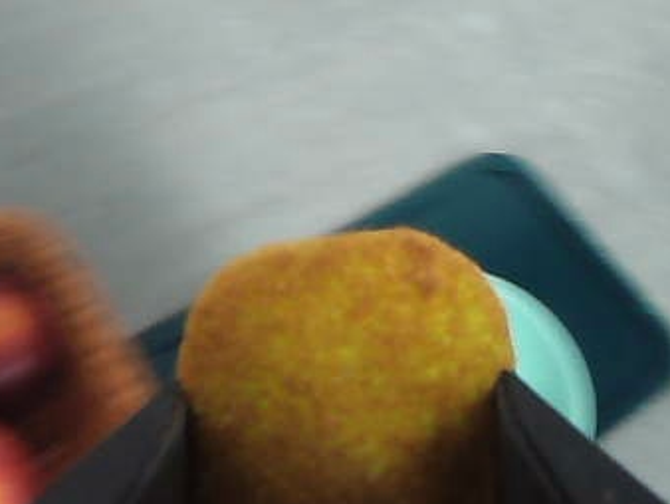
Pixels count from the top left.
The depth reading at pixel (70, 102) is 513 mm.
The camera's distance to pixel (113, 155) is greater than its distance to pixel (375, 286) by 381 mm.
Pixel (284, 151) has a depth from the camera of 518 mm.
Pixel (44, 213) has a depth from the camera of 478 mm.
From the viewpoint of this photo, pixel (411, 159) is 528 mm away.
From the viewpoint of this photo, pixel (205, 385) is 117 mm away.
